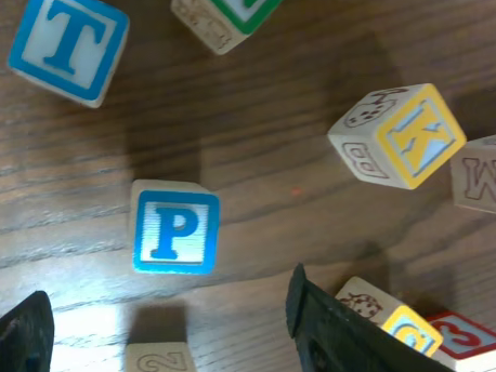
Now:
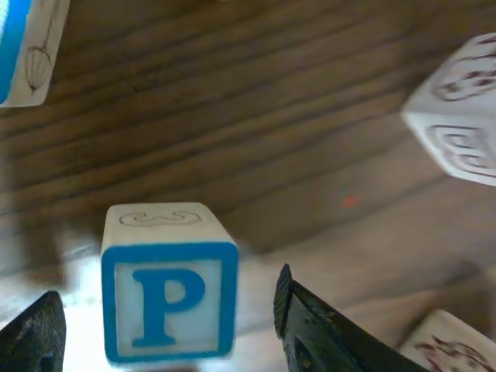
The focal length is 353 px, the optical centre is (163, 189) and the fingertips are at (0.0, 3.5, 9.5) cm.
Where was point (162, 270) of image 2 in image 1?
[173, 208]
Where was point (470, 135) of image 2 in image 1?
[361, 148]
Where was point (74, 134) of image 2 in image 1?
[116, 130]
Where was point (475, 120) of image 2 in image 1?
[361, 138]
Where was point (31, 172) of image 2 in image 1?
[84, 153]
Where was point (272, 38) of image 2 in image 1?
[246, 81]
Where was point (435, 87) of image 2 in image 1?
[346, 120]
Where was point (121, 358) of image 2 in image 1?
[142, 262]
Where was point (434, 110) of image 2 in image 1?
[343, 133]
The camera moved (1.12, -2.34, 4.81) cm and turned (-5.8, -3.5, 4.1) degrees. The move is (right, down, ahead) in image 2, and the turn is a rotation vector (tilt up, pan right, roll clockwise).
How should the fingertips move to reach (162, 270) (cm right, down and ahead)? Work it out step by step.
In image 1: (173, 208)
Lens distortion: small
Without the rotation = (173, 208) rotated by (5.8, 3.5, -4.1) degrees = (195, 171)
Disparity in y = 171 − 270 = -99 px
Pixels from centre = 171 − 189 = -18 px
Depth = (focal length × move down − pixels from centre × move ahead) / disparity = (353 × (-2.34) − (-18) × 4.81) / (-99) = (-826.02 − (-86.58)) / (-99) = -739.44 / (-99) = 7.5 cm
Right of the camera = (x − centre x) × depth / focal length = (162 − 163) × 7.5 / 353 = 0.0 cm
Down from the camera = (y − centre y) × depth / focal length = (270 − 189) × 7.5 / 353 = 1.7 cm
Offset = (right, down, depth) − fingertips = (0.0, 1.7, 7.5) − (0.0, 3.5, 9.5) = (0.0, -1.8, -2.0) cm
If I closed now, would that point be between the fingertips? no
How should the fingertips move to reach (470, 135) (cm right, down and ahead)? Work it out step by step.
In image 1: (361, 148)
Lens distortion: small
Without the rotation = (361, 148) rotated by (5.8, 3.5, -4.1) degrees = (390, 93)
Disparity in x = 390 − 470 = -80 px
Pixels from centre = 390 − 163 = 227 px
Depth = (focal length × move right − pixels from centre × move ahead) / disparity = (353 × 1.12 − 227 × 4.81) / (-80) = (395.36 − 1091.87) / (-80) = -696.51 / (-80) = 8.7 cm
Right of the camera ≈ 7.7 cm
Down from the camera ≈ -1.4 cm
Offset = (right, down, depth) − fingertips = (7.7, -1.4, 8.7) − (0.0, 3.5, 9.5) = (7.7, -4.9, -0.8) cm
If I closed now, would that point be between the fingertips? no
